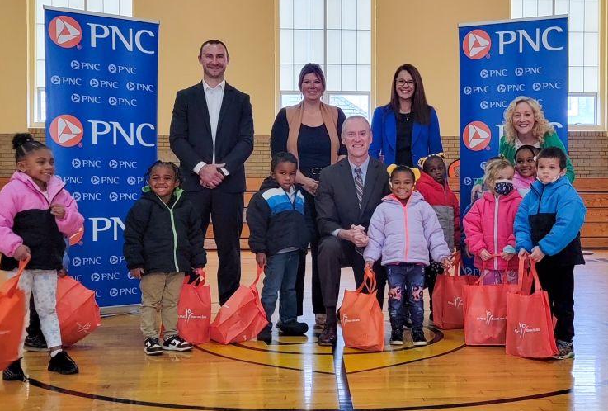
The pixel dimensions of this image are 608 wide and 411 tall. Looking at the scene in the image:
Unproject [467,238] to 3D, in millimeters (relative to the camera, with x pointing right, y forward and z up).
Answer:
(949, 4063, -189)

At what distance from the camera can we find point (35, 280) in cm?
329

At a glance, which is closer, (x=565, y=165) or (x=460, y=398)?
(x=460, y=398)

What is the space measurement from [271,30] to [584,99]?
5.28 m

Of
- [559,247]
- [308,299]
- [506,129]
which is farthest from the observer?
[308,299]

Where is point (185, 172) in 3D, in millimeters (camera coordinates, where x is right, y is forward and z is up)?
(-732, 4301, 201)

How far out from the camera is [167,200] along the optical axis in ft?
12.4

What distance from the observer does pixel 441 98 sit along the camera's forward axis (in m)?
11.1

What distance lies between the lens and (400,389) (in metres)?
2.92

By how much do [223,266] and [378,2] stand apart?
7903 millimetres

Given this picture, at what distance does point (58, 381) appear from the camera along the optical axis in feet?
10.1

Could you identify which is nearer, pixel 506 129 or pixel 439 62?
pixel 506 129

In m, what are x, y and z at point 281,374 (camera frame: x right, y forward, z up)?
(-0.10, 3.20, -0.77)

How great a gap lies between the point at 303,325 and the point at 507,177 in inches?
58.2

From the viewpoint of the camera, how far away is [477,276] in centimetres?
464

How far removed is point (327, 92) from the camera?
37.7ft

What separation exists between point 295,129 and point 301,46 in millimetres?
7197

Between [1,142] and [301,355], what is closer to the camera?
[301,355]

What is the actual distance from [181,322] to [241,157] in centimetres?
109

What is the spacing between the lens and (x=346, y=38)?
37.4 ft

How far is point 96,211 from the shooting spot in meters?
4.86

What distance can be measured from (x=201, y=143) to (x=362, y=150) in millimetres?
1024

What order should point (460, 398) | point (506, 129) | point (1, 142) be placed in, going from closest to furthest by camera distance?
point (460, 398) < point (506, 129) < point (1, 142)
